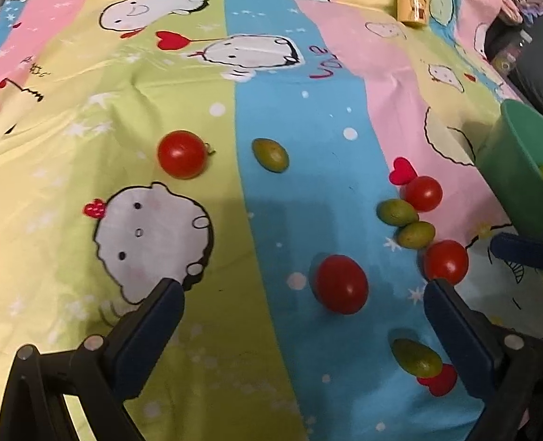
From the yellow bottle at (412, 0) to the red tomato at (341, 284) it is 58.1cm.
From the spot at pixel (371, 402) to the spot at pixel (471, 271) it is 11.8cm.
From the spot at pixel (424, 353) to the spot at pixel (249, 311) it is 10.1cm.
From the spot at pixel (412, 137) to the spot at pixel (386, 366) it is 19.1cm.
Measured from the camera, the yellow bottle at (412, 0) is 39.7cm away.
